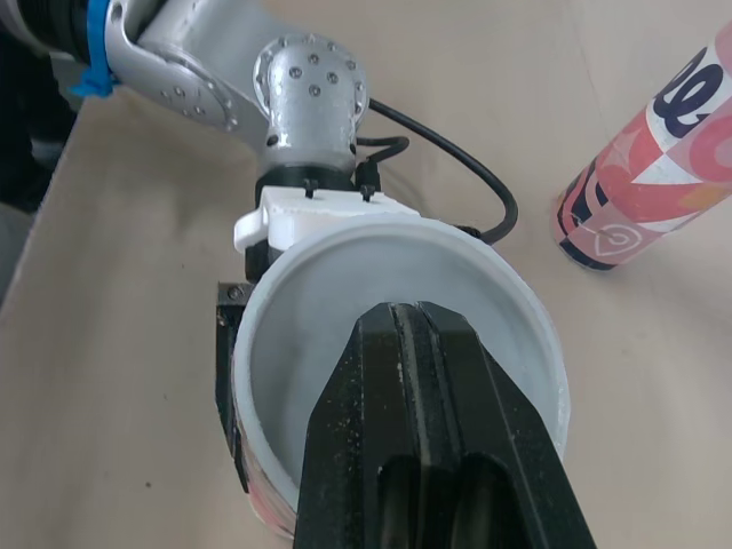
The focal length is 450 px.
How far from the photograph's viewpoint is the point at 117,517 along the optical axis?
0.18m

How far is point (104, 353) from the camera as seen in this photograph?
0.688ft

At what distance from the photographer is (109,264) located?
0.749ft

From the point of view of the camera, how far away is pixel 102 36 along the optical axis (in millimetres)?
200

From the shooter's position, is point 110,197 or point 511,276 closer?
point 511,276

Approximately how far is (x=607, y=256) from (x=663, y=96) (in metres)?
0.10

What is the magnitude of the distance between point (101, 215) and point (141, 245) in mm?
28

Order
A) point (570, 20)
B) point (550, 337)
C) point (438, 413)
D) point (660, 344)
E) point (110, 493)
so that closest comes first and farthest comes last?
point (438, 413) → point (550, 337) → point (110, 493) → point (660, 344) → point (570, 20)

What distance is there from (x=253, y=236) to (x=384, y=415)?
5.27 inches

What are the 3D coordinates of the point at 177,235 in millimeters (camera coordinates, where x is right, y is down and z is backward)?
(-105, -23, -244)

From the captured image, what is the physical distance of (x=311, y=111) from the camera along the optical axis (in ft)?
0.66

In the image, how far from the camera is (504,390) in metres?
0.07

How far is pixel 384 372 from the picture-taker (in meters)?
0.07

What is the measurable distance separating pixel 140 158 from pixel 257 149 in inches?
3.11

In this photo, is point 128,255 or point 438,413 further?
point 128,255

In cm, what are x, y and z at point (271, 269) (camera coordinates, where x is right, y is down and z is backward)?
(-2.0, -0.2, -9.1)

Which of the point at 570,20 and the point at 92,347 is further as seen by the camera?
the point at 570,20

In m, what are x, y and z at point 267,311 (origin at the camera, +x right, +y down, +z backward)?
(-0.021, 0.007, -0.090)

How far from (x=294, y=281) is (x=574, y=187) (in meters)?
0.26

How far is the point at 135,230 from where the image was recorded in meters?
0.24

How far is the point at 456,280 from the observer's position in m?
0.10

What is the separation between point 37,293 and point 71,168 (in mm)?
75

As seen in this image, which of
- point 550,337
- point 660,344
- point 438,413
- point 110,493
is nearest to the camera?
point 438,413
